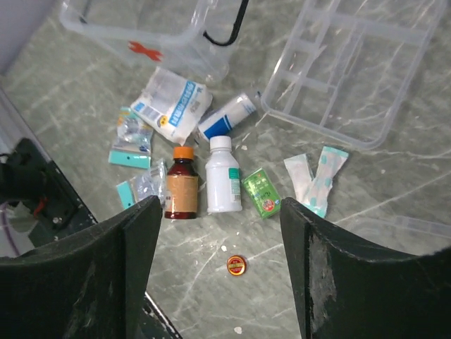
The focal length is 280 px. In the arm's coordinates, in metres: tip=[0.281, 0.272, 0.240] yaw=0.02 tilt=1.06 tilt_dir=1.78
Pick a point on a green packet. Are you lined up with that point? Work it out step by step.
Green packet: pixel (258, 186)
Spot straight below the gripper: (286, 204)
Error right in the picture ~ -0.032 m
Error up in the picture ~ 0.023 m
Picture right, in the arm's axes = (cos(yaw), sin(yaw)) = (cos(0.02), sin(0.02)) = (1.000, 0.020)
Picture up, in the arm's axes = (-sin(yaw), cos(yaw)) = (-0.020, 1.000)
Move = error right * picture right + error up * picture up = -0.032 * (1.000, 0.020) + 0.023 * (-0.020, 1.000) = (-0.032, 0.022) m
Goal = tip + move = (0.281, 0.272) + (-0.032, 0.022) = (0.249, 0.294) m
Length of the move = sqrt((-0.032)**2 + 0.022**2) = 0.039 m
Lined up (within 0.02 m)? 0.039 >= 0.02, so no
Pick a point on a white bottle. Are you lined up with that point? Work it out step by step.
White bottle: pixel (223, 167)
Spot straight below the gripper: (286, 204)
Error right in the picture ~ -0.073 m
Error up in the picture ~ 0.046 m
Picture right, in the arm's axes = (cos(yaw), sin(yaw)) = (cos(0.02), sin(0.02)) = (1.000, 0.020)
Picture up, in the arm's axes = (-sin(yaw), cos(yaw)) = (-0.020, 1.000)
Move = error right * picture right + error up * picture up = -0.073 * (1.000, 0.020) + 0.046 * (-0.020, 1.000) = (-0.074, 0.045) m
Goal = tip + move = (0.281, 0.272) + (-0.074, 0.045) = (0.207, 0.317) m
Length of the move = sqrt((-0.074)**2 + 0.045**2) = 0.087 m
Lined up (within 0.02 m)? 0.087 >= 0.02, so no
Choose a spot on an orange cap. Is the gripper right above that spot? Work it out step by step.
Orange cap: pixel (182, 152)
Spot straight below the gripper: (286, 204)
Error right in the picture ~ -0.136 m
Error up in the picture ~ 0.073 m
Picture right, in the arm's axes = (cos(yaw), sin(yaw)) = (cos(0.02), sin(0.02)) = (1.000, 0.020)
Picture up, in the arm's axes = (-sin(yaw), cos(yaw)) = (-0.020, 1.000)
Move = error right * picture right + error up * picture up = -0.136 * (1.000, 0.020) + 0.073 * (-0.020, 1.000) = (-0.137, 0.070) m
Goal = tip + move = (0.281, 0.272) + (-0.137, 0.070) = (0.144, 0.342) m
Length of the move = sqrt((-0.137)**2 + 0.070**2) = 0.154 m
Lined up (within 0.02 m)? 0.154 >= 0.02, so no
